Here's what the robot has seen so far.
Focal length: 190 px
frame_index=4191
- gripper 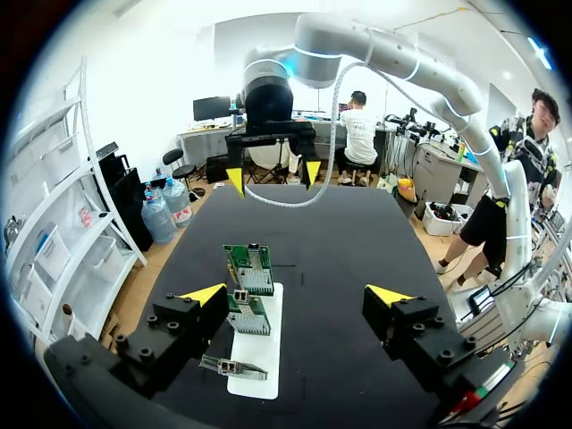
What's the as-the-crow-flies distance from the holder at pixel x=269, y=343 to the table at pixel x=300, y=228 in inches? 12.1
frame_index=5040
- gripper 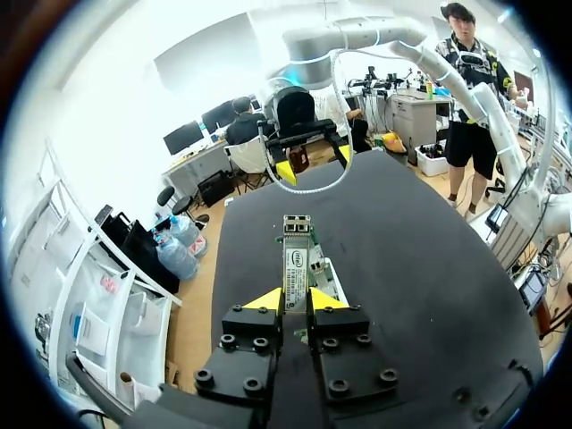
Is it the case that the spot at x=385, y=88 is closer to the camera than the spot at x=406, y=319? no
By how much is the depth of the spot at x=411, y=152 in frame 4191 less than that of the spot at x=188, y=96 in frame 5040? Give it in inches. 10.7
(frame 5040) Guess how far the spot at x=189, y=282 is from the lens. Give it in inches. 58.8
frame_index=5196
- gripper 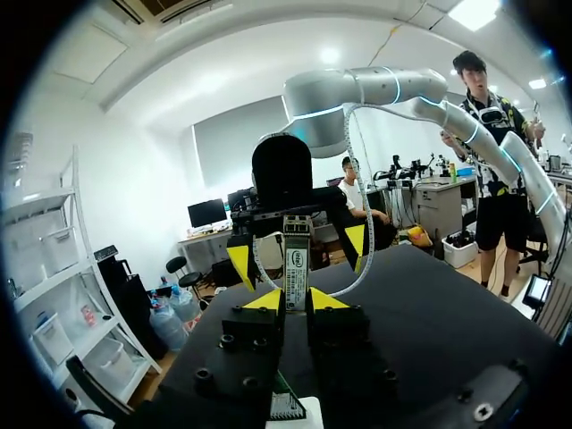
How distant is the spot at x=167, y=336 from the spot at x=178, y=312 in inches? 10.2
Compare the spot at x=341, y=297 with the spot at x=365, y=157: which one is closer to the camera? spot at x=341, y=297
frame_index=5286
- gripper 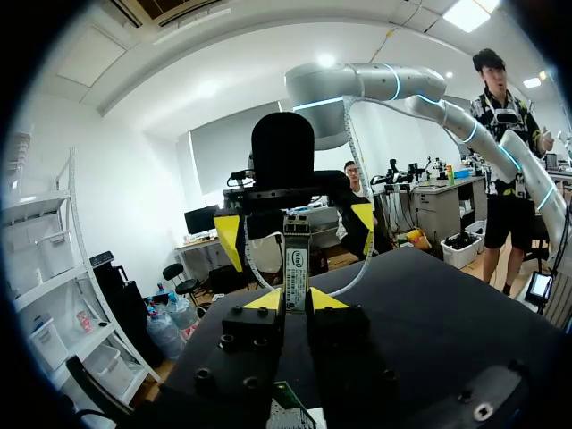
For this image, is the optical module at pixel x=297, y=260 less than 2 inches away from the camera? no
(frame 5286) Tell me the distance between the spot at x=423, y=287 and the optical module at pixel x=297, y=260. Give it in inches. 15.1
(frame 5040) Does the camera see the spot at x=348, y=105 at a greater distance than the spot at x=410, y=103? yes
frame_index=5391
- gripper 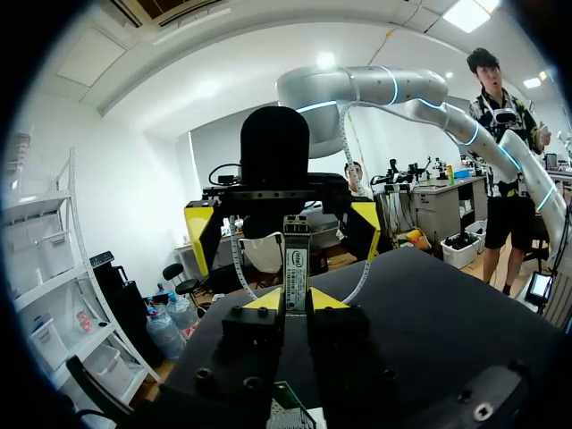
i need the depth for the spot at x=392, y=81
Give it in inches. 11.1
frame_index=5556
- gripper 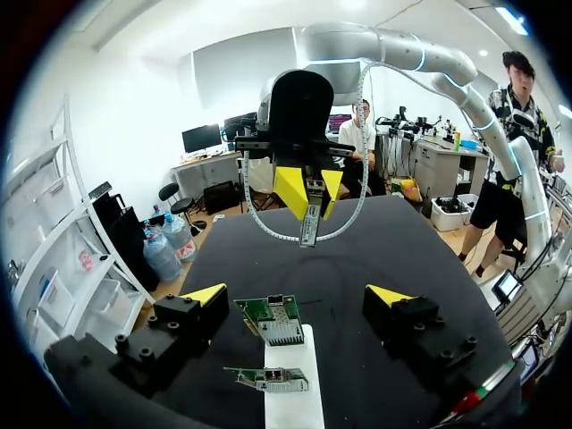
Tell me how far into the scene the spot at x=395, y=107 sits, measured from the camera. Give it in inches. 88.0
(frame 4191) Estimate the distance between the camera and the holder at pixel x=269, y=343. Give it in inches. 10.4
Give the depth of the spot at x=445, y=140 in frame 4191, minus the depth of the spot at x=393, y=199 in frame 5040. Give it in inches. 61.5
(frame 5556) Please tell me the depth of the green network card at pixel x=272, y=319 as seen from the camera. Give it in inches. 7.5
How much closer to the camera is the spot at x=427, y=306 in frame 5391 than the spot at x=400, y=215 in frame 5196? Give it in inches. 75.0
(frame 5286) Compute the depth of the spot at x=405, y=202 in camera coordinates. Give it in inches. 76.5
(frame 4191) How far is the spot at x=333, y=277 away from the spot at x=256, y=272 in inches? 7.1
